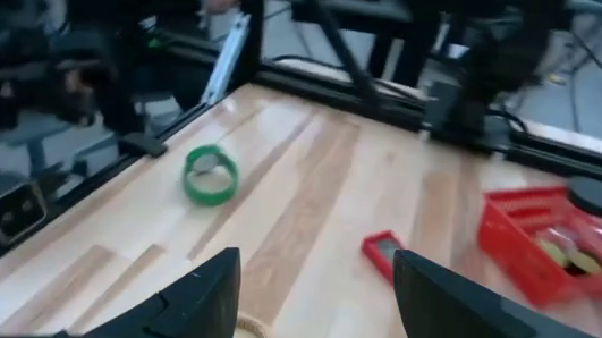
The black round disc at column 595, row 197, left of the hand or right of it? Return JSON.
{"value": "right"}
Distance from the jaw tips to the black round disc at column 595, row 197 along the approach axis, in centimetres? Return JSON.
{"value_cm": 19.0}
